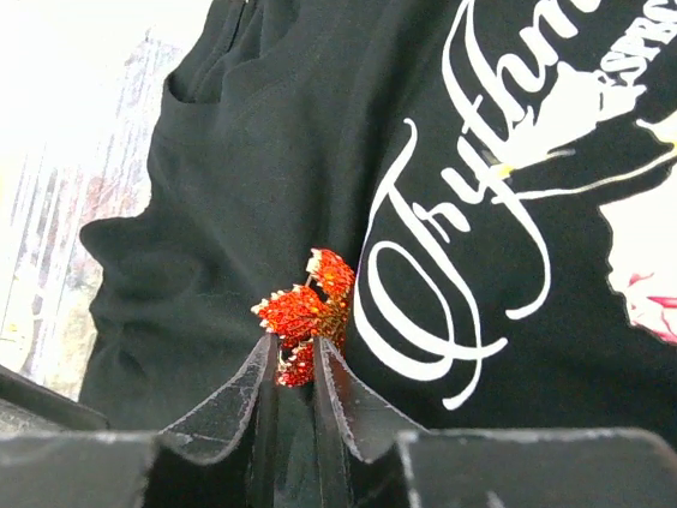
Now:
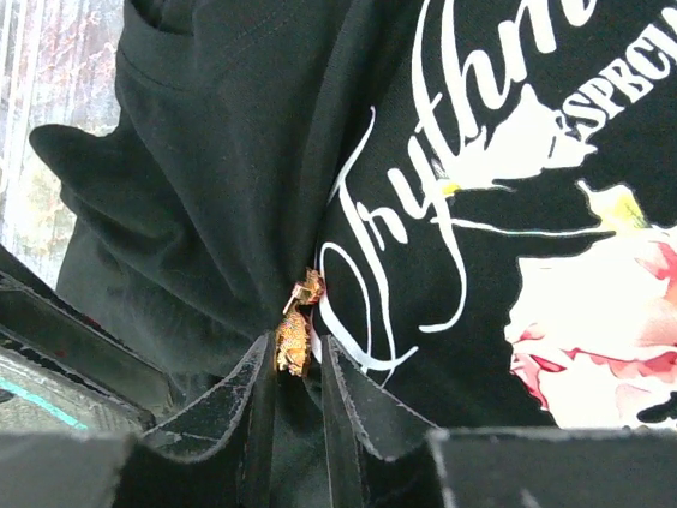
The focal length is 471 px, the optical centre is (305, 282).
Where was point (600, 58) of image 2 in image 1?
[621, 23]
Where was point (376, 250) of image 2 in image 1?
[440, 244]
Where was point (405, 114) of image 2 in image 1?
[448, 121]
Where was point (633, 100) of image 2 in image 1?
[666, 41]
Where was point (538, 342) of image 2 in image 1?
[651, 281]
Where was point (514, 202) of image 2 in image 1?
[577, 161]
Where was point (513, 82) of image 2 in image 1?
[547, 66]
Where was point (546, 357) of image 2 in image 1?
[666, 294]
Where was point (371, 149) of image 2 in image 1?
[419, 158]
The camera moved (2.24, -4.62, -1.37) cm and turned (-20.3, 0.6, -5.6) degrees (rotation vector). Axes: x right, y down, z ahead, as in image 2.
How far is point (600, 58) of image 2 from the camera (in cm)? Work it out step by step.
Same point in image 1: (621, 23)
Lens distortion: small
Without the rotation = (621, 23) rotated by (20.3, -0.6, 5.6) degrees = (753, -208)
Shift in y = -208 − 58 = -266 px
Pixels from centre = -208 − 282 = -490 px
Depth = (focal length × move down − pixels from centre × move ahead) / shift = (471 × (-4.62) − (-490) × (-1.37)) / (-266) = (-2176.02 − 671.3) / (-266) = -2847.32 / (-266) = 10.7 cm
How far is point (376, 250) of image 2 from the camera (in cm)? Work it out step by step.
Same point in image 1: (440, 244)
Lens distortion: small
Without the rotation = (440, 244) rotated by (20.3, -0.6, 5.6) degrees = (459, 79)
Shift in y = 79 − 250 = -171 px
Pixels from centre = 79 − 282 = -203 px
Depth = (focal length × move down − pixels from centre × move ahead) / shift = (471 × (-4.62) − (-203) × (-1.37)) / (-171) = (-2176.02 − 278.11) / (-171) = -2454.13 / (-171) = 14.4 cm
